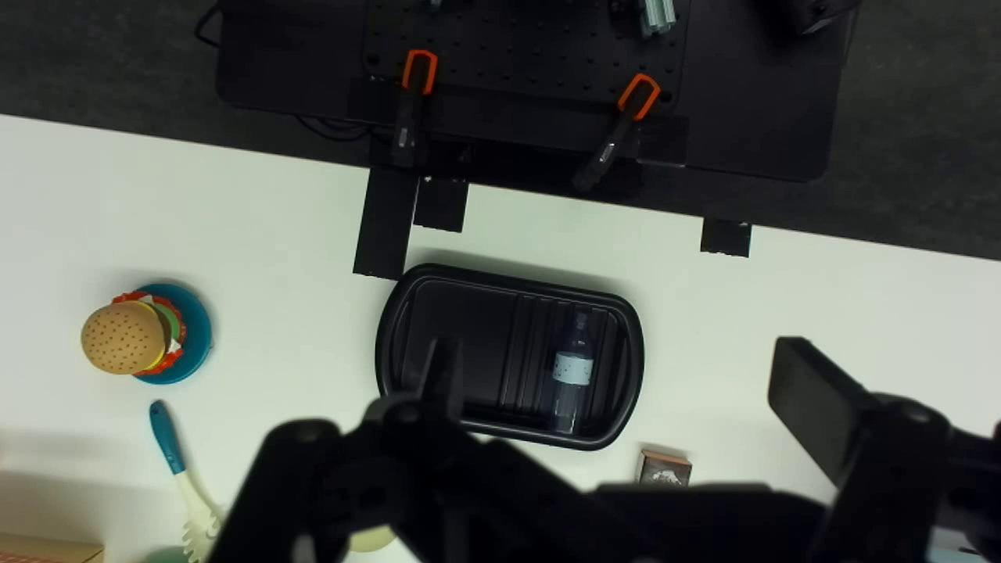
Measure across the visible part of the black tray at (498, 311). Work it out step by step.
Actual span ≈ 25.9 cm
Opposite edges: (378, 334), (641, 379)
Apparent span = √((641 − 378)² + (379 − 334)²) = 267 px
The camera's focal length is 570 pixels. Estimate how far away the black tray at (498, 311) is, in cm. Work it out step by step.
Depth = focal length × actual span / apparent span = 570 × 25.9 / 267 = 55.3 cm
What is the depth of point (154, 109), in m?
1.380
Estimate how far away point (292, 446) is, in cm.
10.4
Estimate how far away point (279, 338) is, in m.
0.585
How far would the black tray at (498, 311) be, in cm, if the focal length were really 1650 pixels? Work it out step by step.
Depth = focal length × actual span / apparent span = 1650 × 25.9 / 267 = 160.1 cm
